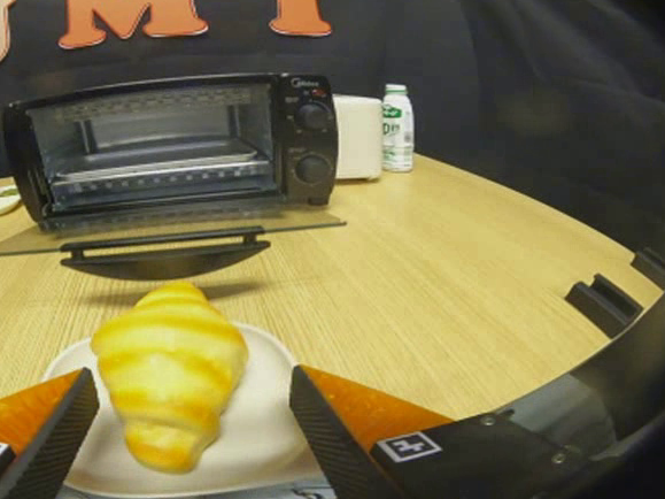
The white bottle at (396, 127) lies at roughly 577 mm from the camera.
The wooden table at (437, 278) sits 327 mm from the camera.
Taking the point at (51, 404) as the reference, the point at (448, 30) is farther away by 833 mm.
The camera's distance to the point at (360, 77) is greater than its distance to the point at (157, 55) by 201 mm.
